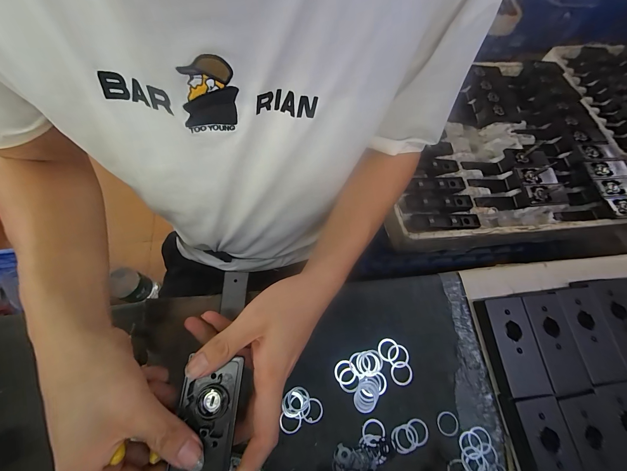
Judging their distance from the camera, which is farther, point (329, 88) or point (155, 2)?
point (329, 88)

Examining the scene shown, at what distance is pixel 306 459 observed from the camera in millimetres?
288

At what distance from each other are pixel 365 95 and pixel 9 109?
30.9 cm

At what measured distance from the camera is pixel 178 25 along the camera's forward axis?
0.159m

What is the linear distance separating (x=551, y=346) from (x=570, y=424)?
0.077m

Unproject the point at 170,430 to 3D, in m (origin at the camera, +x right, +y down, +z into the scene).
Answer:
(-0.109, 0.149, 0.209)

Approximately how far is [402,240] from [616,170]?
54.5cm

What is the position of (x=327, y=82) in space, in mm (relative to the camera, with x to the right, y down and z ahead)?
(11, -118, 210)

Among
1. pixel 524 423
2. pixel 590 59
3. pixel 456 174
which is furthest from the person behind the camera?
pixel 590 59

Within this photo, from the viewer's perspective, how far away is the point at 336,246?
276mm

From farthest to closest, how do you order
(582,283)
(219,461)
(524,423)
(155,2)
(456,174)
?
1. (456,174)
2. (582,283)
3. (524,423)
4. (219,461)
5. (155,2)

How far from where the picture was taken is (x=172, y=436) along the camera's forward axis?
0.685 feet

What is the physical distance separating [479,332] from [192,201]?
1.243ft

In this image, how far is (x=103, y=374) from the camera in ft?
0.631

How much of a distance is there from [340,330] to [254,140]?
0.238 meters

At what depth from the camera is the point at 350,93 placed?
0.733 ft

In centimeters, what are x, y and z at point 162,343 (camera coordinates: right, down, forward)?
(-17.1, 12.2, 31.0)

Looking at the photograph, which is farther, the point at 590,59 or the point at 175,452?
the point at 590,59

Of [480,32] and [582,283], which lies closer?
[480,32]

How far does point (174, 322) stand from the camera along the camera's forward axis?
1.033ft

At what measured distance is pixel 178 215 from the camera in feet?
1.121

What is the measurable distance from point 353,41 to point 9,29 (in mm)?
214

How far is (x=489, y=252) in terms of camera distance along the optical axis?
0.865m
